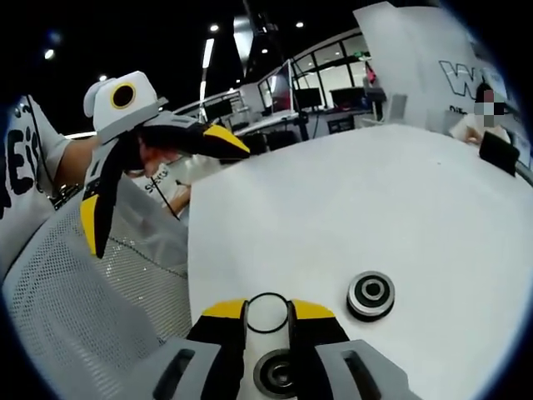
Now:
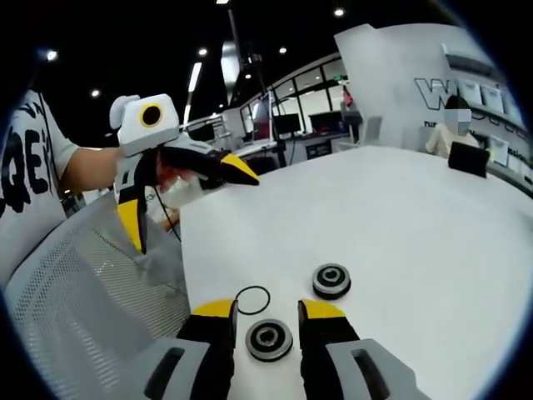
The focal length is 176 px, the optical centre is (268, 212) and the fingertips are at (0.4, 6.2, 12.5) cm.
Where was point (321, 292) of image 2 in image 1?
[357, 312]
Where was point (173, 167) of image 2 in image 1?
[157, 147]
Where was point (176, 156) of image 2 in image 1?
[158, 135]
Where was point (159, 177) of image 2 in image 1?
[143, 160]
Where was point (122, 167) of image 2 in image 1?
[96, 157]
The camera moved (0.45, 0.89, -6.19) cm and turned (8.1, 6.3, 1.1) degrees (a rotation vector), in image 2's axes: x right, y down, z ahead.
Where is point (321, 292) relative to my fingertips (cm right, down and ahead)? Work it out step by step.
Match in image 1: (357, 312)
Lens distortion: too large to triangulate
Depth by eye ≈ 16.5 cm
Right of the camera ≈ 5.5 cm
Down from the camera ≈ 8.3 cm
From the fingertips = (right, down, depth) - fingertips = (5.5, 8.3, 16.5) - (0.4, 6.2, 12.5) = (5.1, 2.1, 4.0) cm
Between the fingers? no
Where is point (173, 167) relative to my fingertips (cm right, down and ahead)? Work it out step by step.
Match in image 1: (157, 147)
Lens distortion: too large to triangulate
Depth by eye ≈ 19.9 cm
Right of the camera ≈ -12.2 cm
Down from the camera ≈ -5.9 cm
From the fingertips = (right, down, depth) - fingertips = (-12.2, -5.9, 19.9) - (0.4, 6.2, 12.5) = (-12.6, -12.1, 7.4) cm
Between the fingers? no
